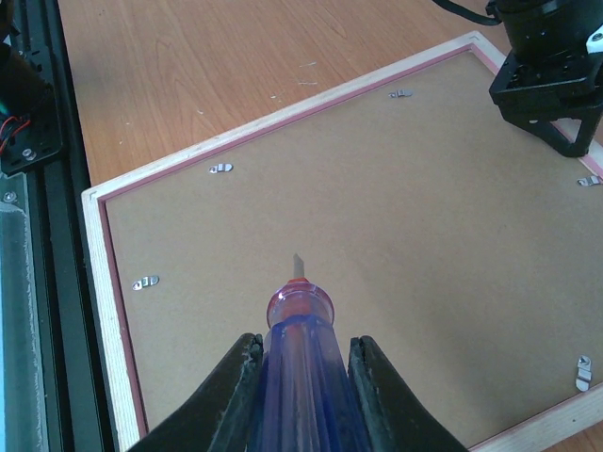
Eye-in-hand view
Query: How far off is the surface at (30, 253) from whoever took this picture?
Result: It's roughly 34.8 centimetres from the lens.
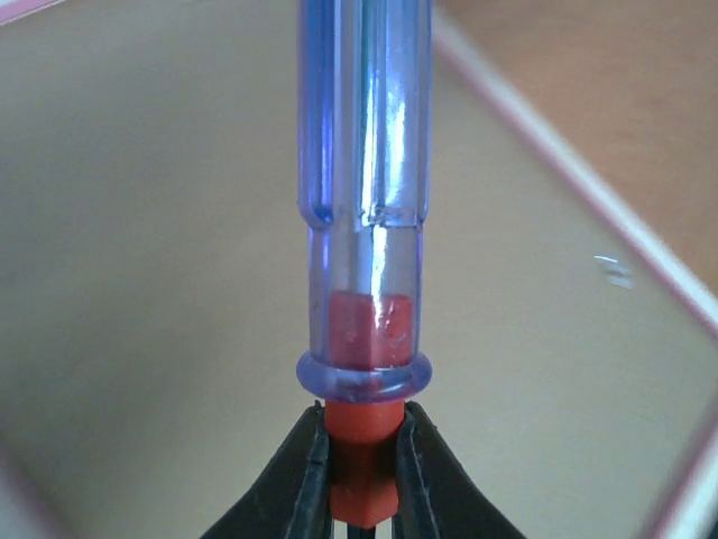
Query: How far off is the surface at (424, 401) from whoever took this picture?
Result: It's roughly 22.3 centimetres from the lens.
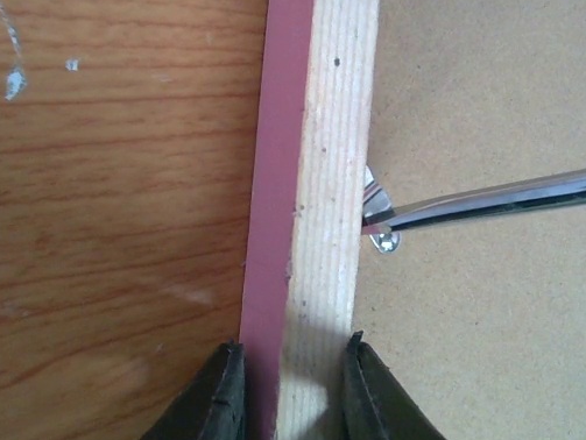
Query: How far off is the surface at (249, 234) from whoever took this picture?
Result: It's roughly 9.6 centimetres from the lens.
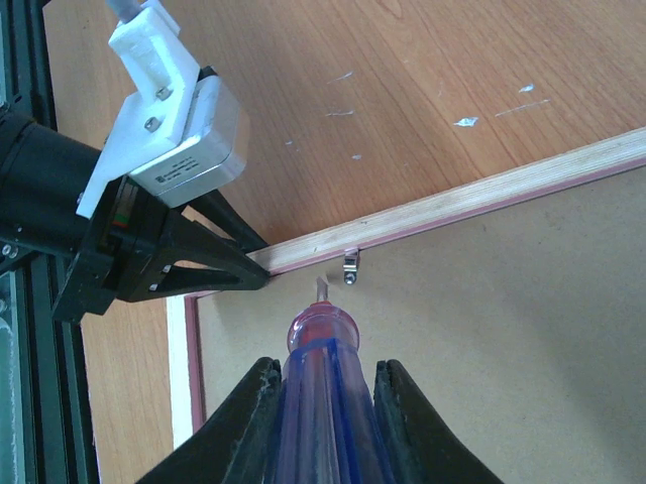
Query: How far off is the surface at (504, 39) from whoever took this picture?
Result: It's roughly 24.6 centimetres from the lens.
